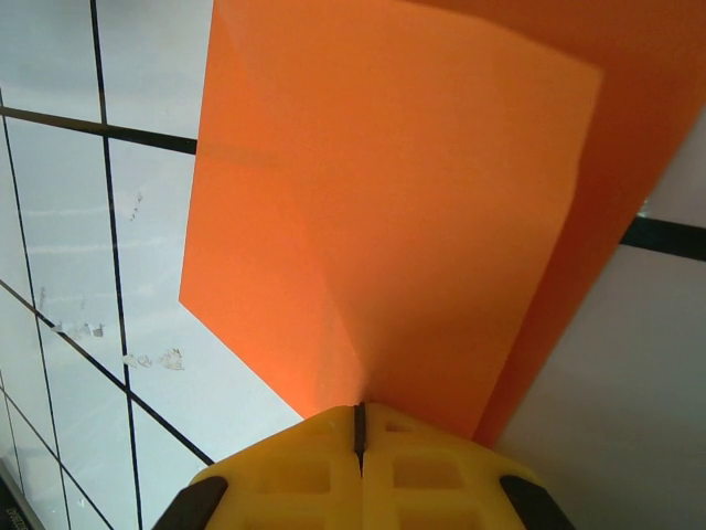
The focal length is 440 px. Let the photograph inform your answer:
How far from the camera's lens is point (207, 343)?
12.9cm

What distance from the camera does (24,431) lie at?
0.303 m

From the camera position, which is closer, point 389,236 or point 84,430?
point 389,236

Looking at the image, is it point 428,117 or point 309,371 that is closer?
point 428,117

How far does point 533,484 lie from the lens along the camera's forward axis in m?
0.061

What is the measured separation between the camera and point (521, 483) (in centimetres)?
6.1

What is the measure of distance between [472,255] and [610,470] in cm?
3.9

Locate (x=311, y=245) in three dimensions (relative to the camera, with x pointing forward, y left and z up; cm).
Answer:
(9.4, 0.9, 0.5)

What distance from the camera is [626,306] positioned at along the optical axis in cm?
6.0

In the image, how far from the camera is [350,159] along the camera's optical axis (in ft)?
0.273

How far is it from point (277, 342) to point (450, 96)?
69 millimetres

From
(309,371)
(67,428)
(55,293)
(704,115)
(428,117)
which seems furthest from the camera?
(67,428)

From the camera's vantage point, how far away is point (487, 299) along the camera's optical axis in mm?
72

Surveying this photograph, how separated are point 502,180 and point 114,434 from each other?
202mm

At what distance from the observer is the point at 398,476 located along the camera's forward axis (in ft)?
0.231

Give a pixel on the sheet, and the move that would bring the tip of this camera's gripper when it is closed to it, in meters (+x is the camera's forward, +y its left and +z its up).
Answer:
[419,221], offset (-0.016, -0.010, 0.043)

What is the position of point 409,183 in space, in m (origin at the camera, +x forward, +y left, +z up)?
(0.077, -0.010, 0.015)

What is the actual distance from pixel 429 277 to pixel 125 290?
0.124 metres
